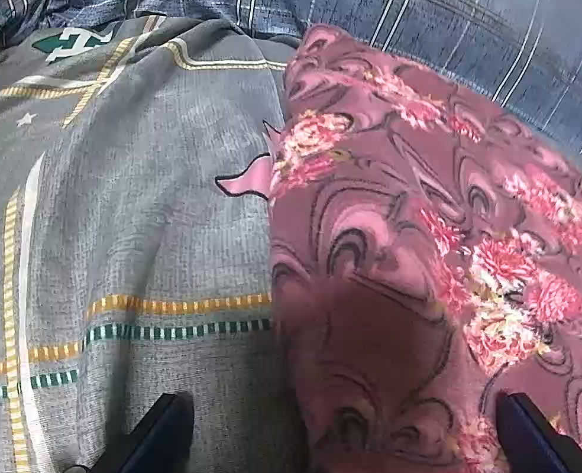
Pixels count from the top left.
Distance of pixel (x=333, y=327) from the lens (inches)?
The z-distance from the camera to pixel (x=333, y=327) is 3.5 inches.
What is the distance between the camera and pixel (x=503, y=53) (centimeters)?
Along the camera's viewing axis, pixel (x=503, y=53) is 31.8 centimeters out.
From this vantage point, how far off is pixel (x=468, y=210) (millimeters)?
Seen from the camera, pixel (x=468, y=210) lies at a depth of 126 millimeters.
